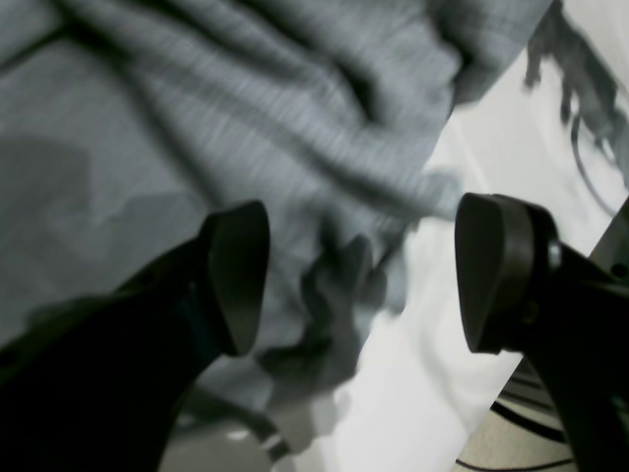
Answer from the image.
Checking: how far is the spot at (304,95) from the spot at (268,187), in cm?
5.8 centimetres

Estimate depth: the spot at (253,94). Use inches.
8.1 inches

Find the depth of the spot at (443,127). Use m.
0.268 metres

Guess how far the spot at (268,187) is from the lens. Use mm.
207 millimetres

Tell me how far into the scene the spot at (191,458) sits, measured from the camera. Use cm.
18.4 centimetres

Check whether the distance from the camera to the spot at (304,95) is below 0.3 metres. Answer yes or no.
yes

